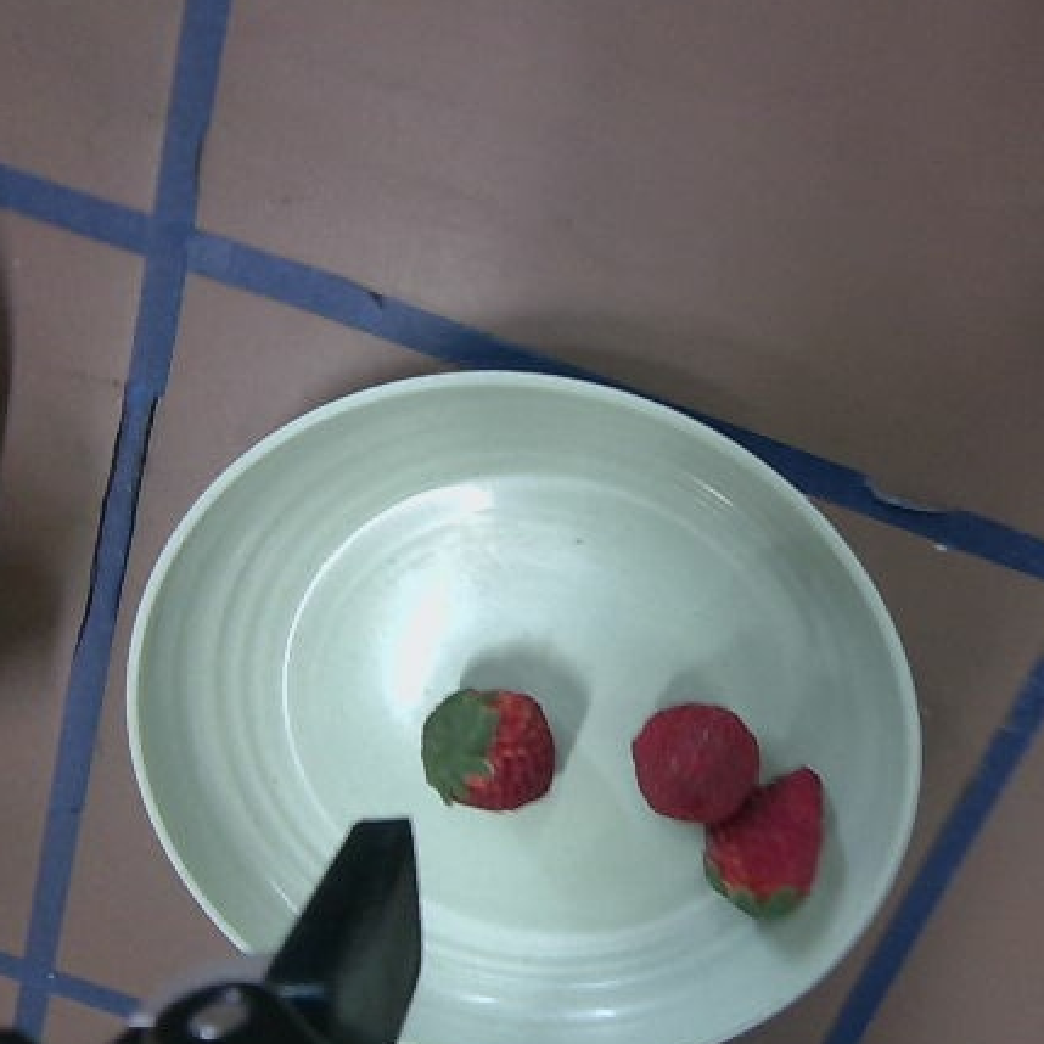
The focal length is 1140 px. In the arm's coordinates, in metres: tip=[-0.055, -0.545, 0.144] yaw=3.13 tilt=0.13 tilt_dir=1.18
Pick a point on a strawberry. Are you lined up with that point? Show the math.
Strawberry: at (490, 758)
Going straight down, the gripper lands at: (757, 567)
Error right in the image ≈ -0.063 m
Error up in the image ≈ -0.041 m
Image right, in the arm's axes = (cos(yaw), sin(yaw)) = (cos(3.13), sin(3.13)) = (-1.000, 0.012)
Image up, in the arm's axes = (-sin(yaw), cos(yaw)) = (-0.012, -1.000)
Move = error right × image right + error up × image up = -0.063 × (-1.000, 0.012) + (-0.041) × (-0.012, -1.000) = (0.063, 0.040) m
Goal = tip + move = (-0.055, -0.545) + (0.063, 0.040) = (0.008, -0.505) m
Distance to move = √(0.063² + 0.040²) = 0.075 m
Lined up (within 0.02 m)? 0.075 ≥ 0.02, so no
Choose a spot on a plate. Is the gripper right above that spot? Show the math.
Plate: at (553, 539)
Going straight down, the gripper lands at: (757, 567)
Error right in the image ≈ -0.049 m
Error up in the image ≈ 0.006 m
Image right, in the arm's axes = (cos(yaw), sin(yaw)) = (cos(3.13), sin(3.13)) = (-1.000, 0.012)
Image up, in the arm's axes = (-sin(yaw), cos(yaw)) = (-0.012, -1.000)
Move = error right × image right + error up × image up = -0.049 × (-1.000, 0.012) + 0.006 × (-0.012, -1.000) = (0.049, -0.007) m
Goal = tip + move = (-0.055, -0.545) + (0.049, -0.007) = (-0.006, -0.552) m
Distance to move = √(0.049² + (-0.007)²) = 0.049 m
Lined up (within 0.02 m)? 0.049 ≥ 0.02, so no
